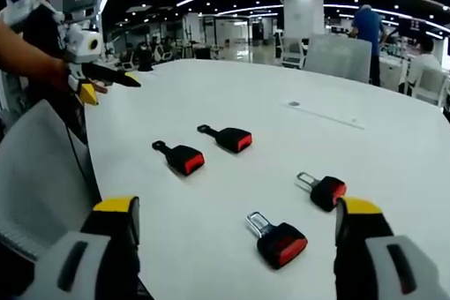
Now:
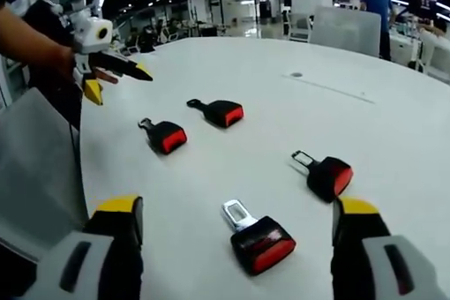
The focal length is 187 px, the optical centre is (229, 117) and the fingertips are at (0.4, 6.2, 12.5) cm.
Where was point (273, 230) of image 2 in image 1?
[291, 232]
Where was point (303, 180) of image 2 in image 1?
[307, 195]
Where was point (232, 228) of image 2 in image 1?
[255, 234]
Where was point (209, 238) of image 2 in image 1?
[234, 244]
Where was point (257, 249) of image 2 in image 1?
[279, 247]
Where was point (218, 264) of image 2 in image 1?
[246, 263]
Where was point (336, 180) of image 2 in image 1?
[334, 194]
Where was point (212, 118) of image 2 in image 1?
[224, 144]
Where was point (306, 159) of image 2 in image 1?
[309, 179]
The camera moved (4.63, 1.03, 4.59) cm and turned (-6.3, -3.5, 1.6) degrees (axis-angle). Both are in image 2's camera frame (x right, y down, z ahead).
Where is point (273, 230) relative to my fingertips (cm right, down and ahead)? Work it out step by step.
Same point in image 1: (291, 232)
Lens distortion: too large to triangulate
Depth by eye ≈ 14.2 cm
Right of the camera ≈ 3.9 cm
Down from the camera ≈ 10.2 cm
From the fingertips = (right, down, depth) - fingertips = (3.9, 10.2, 14.2) - (0.4, 6.2, 12.5) = (3.5, 4.0, 1.7) cm
Would closing now pinch that exact spot? no
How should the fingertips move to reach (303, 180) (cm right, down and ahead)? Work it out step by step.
Same point in image 1: (307, 195)
Lens distortion: too large to triangulate
Depth by eye ≈ 21.7 cm
Right of the camera ≈ 9.5 cm
Down from the camera ≈ 8.1 cm
From the fingertips = (right, down, depth) - fingertips = (9.5, 8.1, 21.7) - (0.4, 6.2, 12.5) = (9.1, 1.9, 9.2) cm
Would closing now pinch that exact spot? no
